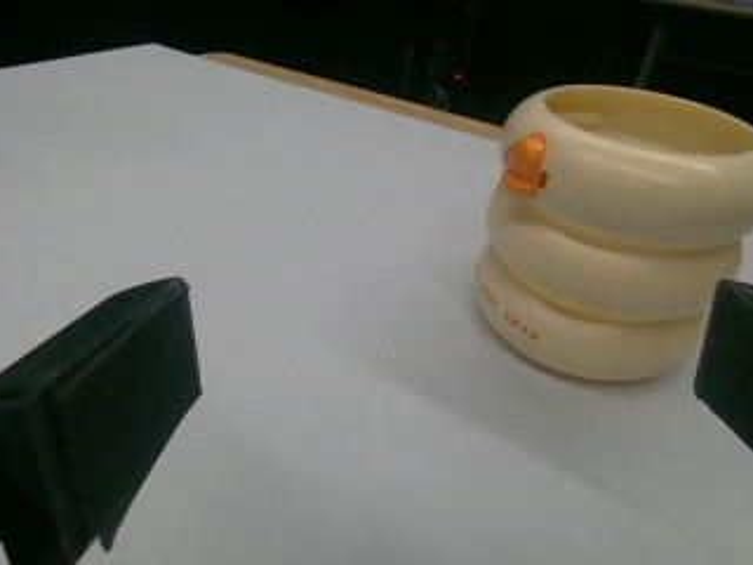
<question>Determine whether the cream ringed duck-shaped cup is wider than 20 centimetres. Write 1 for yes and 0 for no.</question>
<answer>0</answer>
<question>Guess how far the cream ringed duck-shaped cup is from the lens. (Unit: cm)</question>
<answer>17.1</answer>
